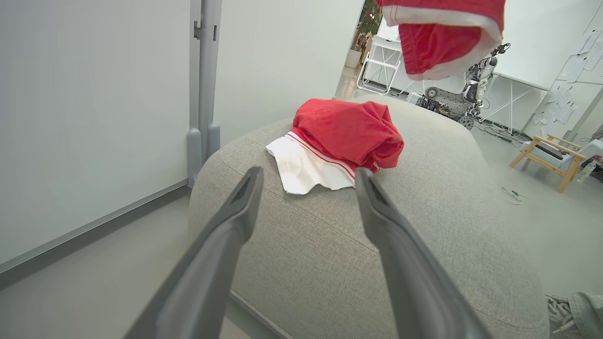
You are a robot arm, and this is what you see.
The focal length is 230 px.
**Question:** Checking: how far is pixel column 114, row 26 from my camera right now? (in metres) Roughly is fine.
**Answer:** The z-distance from the camera to pixel column 114, row 26 is 0.38 m.

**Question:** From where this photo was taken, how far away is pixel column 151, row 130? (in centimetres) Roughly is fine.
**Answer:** The camera is separated from pixel column 151, row 130 by 52 cm.

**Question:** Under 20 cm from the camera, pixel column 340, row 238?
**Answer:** no

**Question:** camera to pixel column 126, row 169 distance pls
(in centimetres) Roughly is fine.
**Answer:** Seen from the camera, pixel column 126, row 169 lies at a depth of 51 cm.

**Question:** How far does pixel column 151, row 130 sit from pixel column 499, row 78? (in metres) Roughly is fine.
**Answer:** The vector from pixel column 499, row 78 to pixel column 151, row 130 has a length of 3.86 m.

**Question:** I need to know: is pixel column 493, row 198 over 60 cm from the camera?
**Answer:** no

